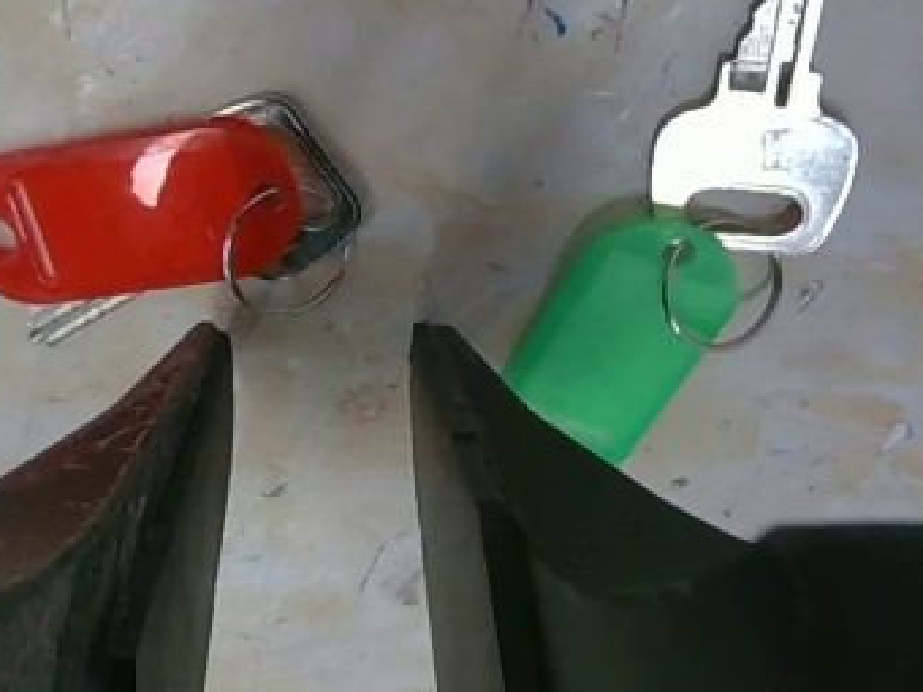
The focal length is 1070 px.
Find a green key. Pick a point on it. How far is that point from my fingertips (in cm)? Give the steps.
Where the fingertips would meet: pixel (325, 346), depth ~ 14.9 cm
Green key: pixel (598, 367), depth ~ 14.7 cm
Forward = object depth - fingertip depth = 14.7 - 14.9 = -0.2 cm
Right of the fingertips ~ 3.8 cm
Down from the fingertips ~ 0.3 cm
Total distance = sqrt(forward**2 + right**2 + down**2) = sqrt((-0.2)**2 + 3.8**2 + 0.3**2) = 3.8 cm
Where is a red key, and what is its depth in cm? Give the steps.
Pixel: (120, 213)
Edge pixels: (112, 137), (137, 290)
Span in the image = sqrt((137 - 112)**2 + (290 - 137)**2) = 155 px
Physical span ~ 2.1 cm
Depth = focal length * physical span / span in the image = 1070 * 2.1 / 155 = 14.5 cm
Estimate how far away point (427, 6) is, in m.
0.129
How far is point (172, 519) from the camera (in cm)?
9.5
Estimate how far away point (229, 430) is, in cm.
14.7
